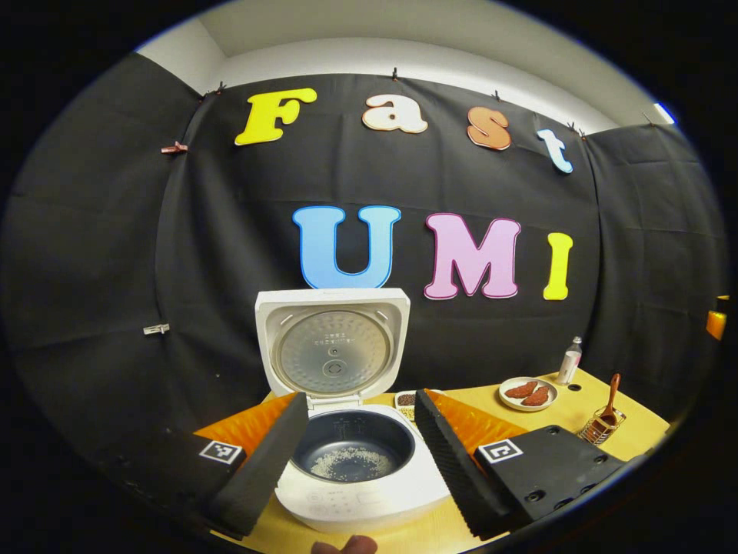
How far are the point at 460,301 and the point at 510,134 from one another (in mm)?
806

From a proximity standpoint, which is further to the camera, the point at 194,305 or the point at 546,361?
the point at 546,361

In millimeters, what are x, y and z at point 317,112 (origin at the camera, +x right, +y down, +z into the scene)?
(-172, -673, 682)

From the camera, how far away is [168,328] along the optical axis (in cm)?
63.5

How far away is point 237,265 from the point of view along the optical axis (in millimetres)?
711

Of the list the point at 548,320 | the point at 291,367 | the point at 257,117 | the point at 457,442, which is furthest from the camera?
the point at 548,320

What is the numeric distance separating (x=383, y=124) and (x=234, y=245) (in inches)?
27.30

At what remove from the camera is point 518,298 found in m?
0.769

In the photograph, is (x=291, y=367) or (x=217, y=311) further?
(x=217, y=311)

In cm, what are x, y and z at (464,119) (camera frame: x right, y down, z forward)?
(38.0, -69.0, 71.0)

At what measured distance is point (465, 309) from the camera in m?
0.763

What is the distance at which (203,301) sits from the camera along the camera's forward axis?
702 millimetres

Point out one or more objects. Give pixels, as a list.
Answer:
- rice cooker (363, 477)

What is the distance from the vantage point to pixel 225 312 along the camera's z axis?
716mm

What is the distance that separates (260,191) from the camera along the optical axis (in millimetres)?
694

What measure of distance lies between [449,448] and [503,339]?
85.8 centimetres

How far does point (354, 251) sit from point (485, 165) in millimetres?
596

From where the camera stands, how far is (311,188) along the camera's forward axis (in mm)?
707
